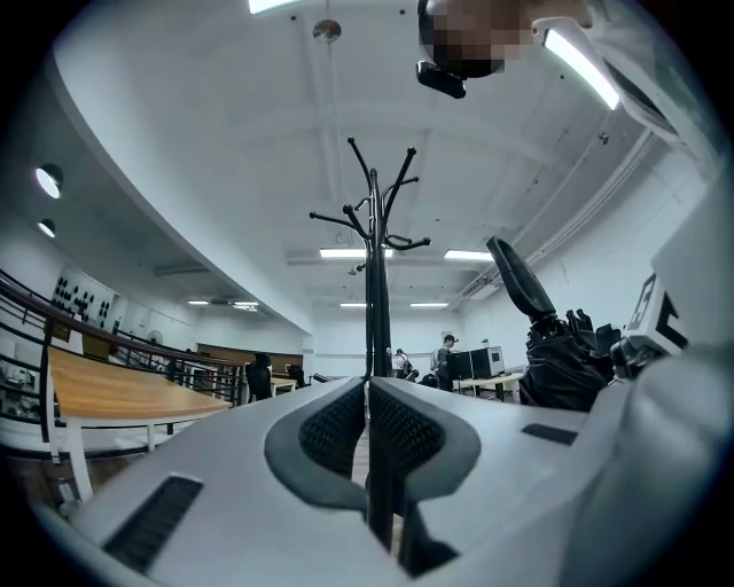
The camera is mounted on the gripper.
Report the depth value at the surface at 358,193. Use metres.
I'd say 2.793 m.

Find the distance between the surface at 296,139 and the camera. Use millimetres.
It's about 1882 mm away.

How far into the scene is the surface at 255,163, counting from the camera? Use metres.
I'd estimate 2.061 m.

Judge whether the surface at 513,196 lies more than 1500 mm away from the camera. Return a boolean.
true

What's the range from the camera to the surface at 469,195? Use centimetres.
Somewhere near 276.9 cm.

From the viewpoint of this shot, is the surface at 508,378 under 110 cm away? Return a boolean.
false

